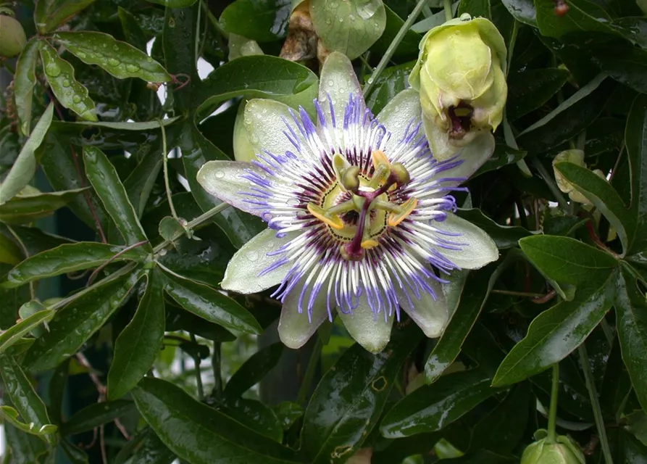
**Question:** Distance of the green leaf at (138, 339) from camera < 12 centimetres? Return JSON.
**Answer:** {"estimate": false}

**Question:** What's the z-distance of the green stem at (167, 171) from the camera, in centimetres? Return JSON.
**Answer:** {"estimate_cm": 32.1}

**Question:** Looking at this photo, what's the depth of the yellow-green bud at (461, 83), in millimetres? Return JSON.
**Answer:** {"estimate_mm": 261}

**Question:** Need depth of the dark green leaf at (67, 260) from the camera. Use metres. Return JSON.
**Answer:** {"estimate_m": 0.304}

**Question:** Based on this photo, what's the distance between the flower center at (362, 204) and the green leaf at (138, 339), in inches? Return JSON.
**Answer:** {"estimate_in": 3.1}

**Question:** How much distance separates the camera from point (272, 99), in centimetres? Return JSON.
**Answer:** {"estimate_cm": 29.9}

